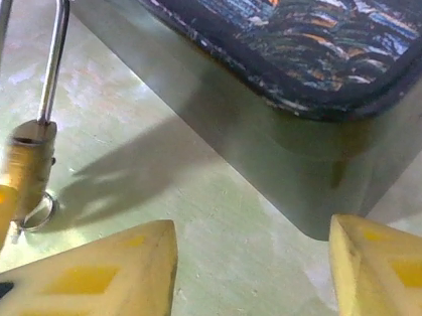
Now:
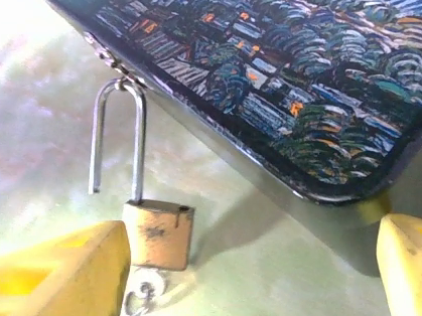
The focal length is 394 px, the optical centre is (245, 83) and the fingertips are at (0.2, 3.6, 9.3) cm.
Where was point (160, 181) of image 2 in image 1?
[75, 103]
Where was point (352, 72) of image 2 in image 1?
out of view
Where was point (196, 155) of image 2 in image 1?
[121, 77]
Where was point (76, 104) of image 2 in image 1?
out of view
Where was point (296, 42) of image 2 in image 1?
out of view
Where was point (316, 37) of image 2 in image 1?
out of view
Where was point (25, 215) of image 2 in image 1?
out of view
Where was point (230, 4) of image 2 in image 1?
out of view
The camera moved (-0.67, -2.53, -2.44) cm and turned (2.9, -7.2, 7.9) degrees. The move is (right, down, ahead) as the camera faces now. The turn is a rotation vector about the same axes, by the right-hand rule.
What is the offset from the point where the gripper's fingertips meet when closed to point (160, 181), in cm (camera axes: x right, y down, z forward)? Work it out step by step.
In image 1: (75, 103)
Lens distortion: small
Without the rotation = (75, 103) rotated by (-2.9, 7.2, -7.9) degrees = (136, 141)
Disparity in y = 141 − 181 = -40 px
Pixels from centre = 141 − 83 = 58 px
Depth = (focal length × move down − pixels from centre × move ahead) / disparity = (394 × (-2.53) − 58 × (-2.44)) / (-40) = (-996.82 − (-141.52)) / (-40) = -855.3 / (-40) = 21.4 cm
Right of the camera = (x − centre x) × depth / focal length = (160 − 245) × 21.4 / 394 = -4.6 cm
Down from the camera = (y − centre y) × depth / focal length = (181 − 83) × 21.4 / 394 = 5.3 cm
Offset = (right, down, depth) − fingertips = (-4.6, 5.3, 21.4) − (0.2, 3.6, 9.3) = (-4.8, 1.7, 12.1) cm
If I closed now, would that point be between the fingertips? no
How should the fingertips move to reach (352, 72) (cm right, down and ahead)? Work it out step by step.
In image 1: out of view, so can't triangulate
Depth ≈ 10.2 cm
Right of the camera = (x − centre x) × depth / focal length = (352 − 245) × 10.2 / 394 = 2.8 cm
Down from the camera = (y − centre y) × depth / focal length = (72 − 83) × 10.2 / 394 = -0.3 cm
Offset = (right, down, depth) − fingertips = (2.8, -0.3, 10.2) − (0.2, 3.6, 9.3) = (2.6, -3.9, 0.9) cm
If I closed now, would that point be between the fingertips? no
